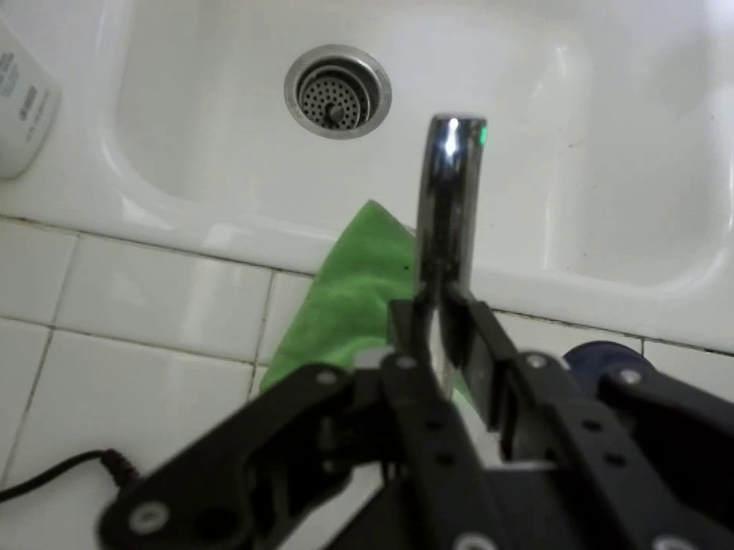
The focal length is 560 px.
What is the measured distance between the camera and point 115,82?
1.175 ft

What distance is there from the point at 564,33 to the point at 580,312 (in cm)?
39.1

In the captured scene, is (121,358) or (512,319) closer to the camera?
(121,358)

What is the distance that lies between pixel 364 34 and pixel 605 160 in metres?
0.28

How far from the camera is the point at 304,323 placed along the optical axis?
0.996 ft

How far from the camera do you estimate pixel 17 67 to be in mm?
283

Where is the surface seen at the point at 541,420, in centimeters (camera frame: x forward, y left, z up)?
(10.8, -3.3, -2.8)

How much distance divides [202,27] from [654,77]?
42.2cm

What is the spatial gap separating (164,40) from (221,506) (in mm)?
448

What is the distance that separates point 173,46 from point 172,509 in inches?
18.74

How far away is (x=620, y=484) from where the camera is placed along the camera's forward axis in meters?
0.08

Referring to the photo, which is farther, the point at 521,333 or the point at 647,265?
the point at 647,265

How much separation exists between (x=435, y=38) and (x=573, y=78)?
0.15m

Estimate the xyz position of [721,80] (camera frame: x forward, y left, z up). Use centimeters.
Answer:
(42.3, -25.8, 14.2)

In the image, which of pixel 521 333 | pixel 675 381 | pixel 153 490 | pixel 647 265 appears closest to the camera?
pixel 153 490

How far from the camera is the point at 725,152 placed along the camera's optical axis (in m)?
0.41

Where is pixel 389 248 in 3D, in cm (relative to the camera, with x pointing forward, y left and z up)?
(32.5, -1.3, 1.5)

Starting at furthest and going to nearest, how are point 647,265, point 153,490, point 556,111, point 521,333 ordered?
point 556,111 > point 647,265 > point 521,333 > point 153,490

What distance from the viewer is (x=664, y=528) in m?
0.07

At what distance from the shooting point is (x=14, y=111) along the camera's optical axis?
0.947 ft

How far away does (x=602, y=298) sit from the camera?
0.35 metres

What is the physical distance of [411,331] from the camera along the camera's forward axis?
14.7 centimetres

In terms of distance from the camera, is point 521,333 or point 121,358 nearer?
point 121,358
